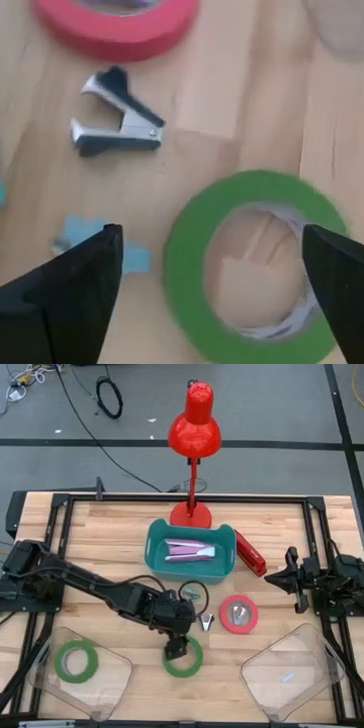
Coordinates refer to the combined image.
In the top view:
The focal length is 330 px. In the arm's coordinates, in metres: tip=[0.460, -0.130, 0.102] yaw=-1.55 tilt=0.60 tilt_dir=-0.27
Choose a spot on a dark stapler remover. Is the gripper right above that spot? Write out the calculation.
Dark stapler remover: at (130, 99)
Spot straight below the gripper: (179, 249)
Error right in the image ≈ -0.030 m
Error up in the image ≈ 0.088 m
Image right, in the arm's axes = (cos(yaw), sin(yaw)) = (cos(-1.55), sin(-1.55)) = (0.021, -1.000)
Image up, in the arm's axes = (-sin(yaw), cos(yaw)) = (1.000, 0.021)
Move = error right * image right + error up * image up = -0.030 * (0.021, -1.000) + 0.088 * (1.000, 0.021) = (0.087, 0.032) m
New position = tip + move = (0.460, -0.130) + (0.087, 0.032) = (0.547, -0.098) m
Distance to move = sqrt(0.087^2 + 0.032^2) = 0.093 m
Lined up (within 0.02 m)? 0.093 >= 0.02, so no
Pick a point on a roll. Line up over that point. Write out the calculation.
Roll: at (250, 265)
Spot straight below the gripper: (179, 249)
Error right in the image ≈ 0.052 m
Error up in the image ≈ -0.009 m
Image right, in the arm's axes = (cos(yaw), sin(yaw)) = (cos(-1.55), sin(-1.55)) = (0.021, -1.000)
Image up, in the arm's axes = (-sin(yaw), cos(yaw)) = (1.000, 0.021)
Move = error right * image right + error up * image up = 0.052 * (0.021, -1.000) + (-0.009) * (1.000, 0.021) = (-0.008, -0.052) m
New position = tip + move = (0.460, -0.130) + (-0.008, -0.052) = (0.452, -0.182) m
Distance to move = sqrt((-0.008)^2 + (-0.052)^2) = 0.053 m
Lined up already (within 0.02 m)? 0.053 >= 0.02, so no
